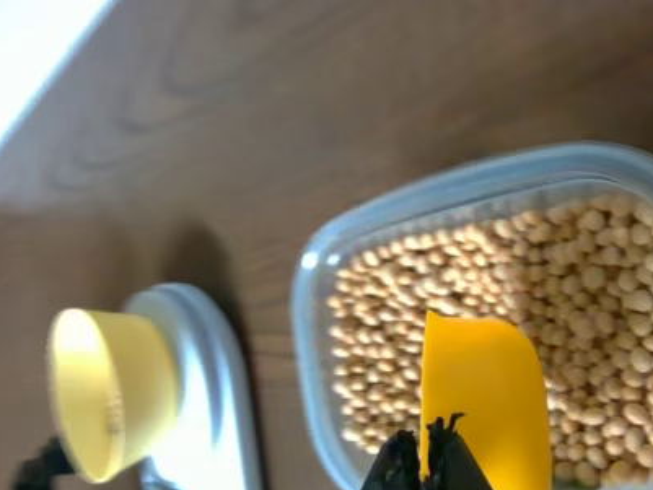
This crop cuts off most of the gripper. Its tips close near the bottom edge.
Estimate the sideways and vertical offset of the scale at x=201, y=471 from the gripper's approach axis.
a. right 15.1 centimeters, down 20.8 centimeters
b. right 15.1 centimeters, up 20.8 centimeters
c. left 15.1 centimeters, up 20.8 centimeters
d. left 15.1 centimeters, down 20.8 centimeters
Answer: d
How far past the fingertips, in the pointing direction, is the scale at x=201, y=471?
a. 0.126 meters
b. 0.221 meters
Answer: b
